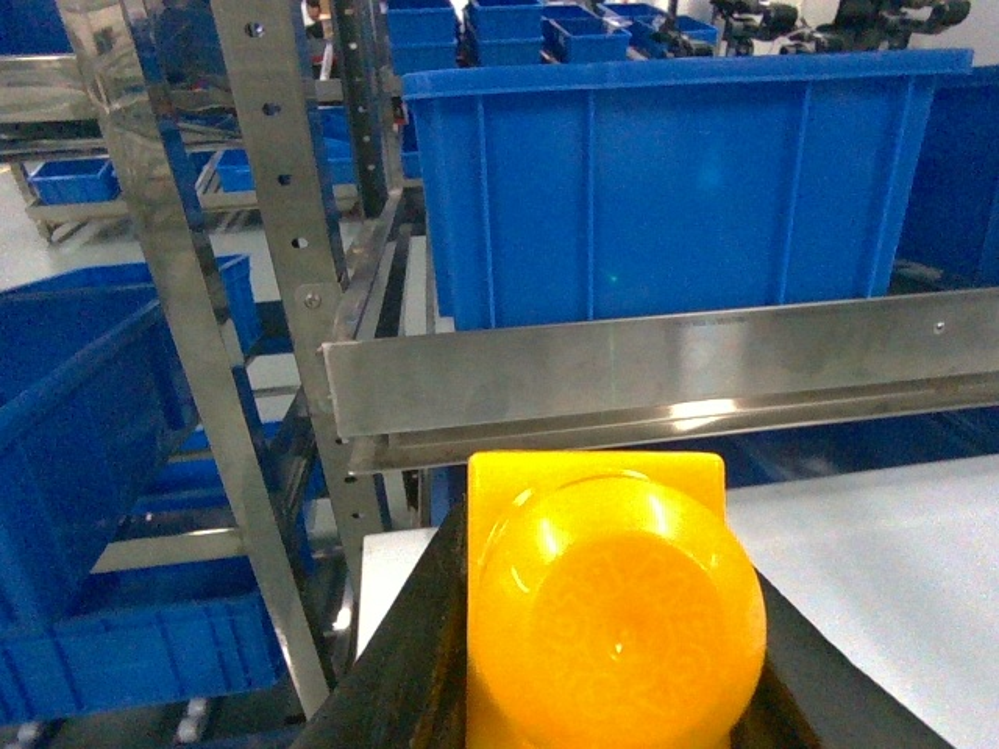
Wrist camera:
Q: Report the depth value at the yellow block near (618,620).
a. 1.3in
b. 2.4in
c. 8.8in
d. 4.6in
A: b
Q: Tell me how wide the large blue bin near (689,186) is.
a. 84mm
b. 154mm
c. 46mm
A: b
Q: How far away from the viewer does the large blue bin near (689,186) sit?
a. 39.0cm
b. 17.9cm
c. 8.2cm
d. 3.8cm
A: a
